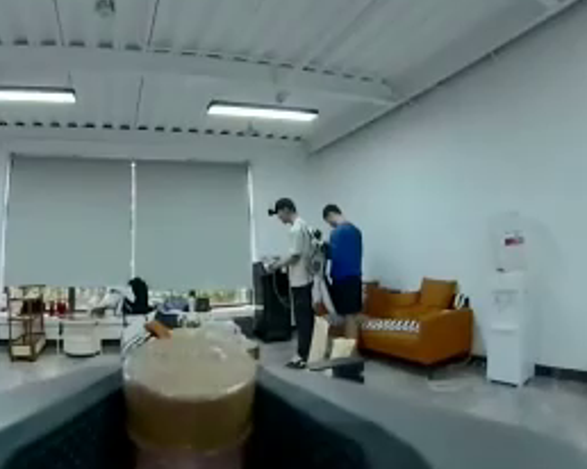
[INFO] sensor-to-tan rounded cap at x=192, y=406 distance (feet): 0.3
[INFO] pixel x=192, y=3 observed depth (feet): 6.3
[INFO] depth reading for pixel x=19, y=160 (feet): 11.1
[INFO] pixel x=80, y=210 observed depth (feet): 12.4
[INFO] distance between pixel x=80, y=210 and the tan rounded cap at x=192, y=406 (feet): 15.0
